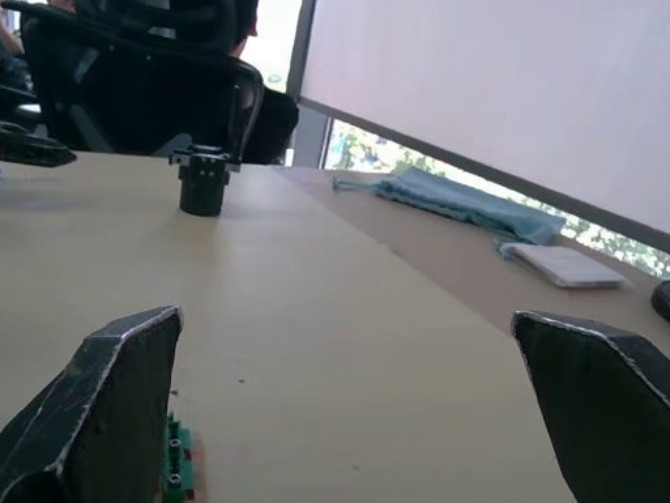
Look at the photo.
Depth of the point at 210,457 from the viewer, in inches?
9.4 inches.
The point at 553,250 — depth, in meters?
0.671 meters.
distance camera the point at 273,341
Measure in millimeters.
348 millimeters.
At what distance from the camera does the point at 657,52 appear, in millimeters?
819 millimeters.
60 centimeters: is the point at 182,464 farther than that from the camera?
No.
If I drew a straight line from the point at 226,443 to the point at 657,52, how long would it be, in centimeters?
89.6 centimeters.
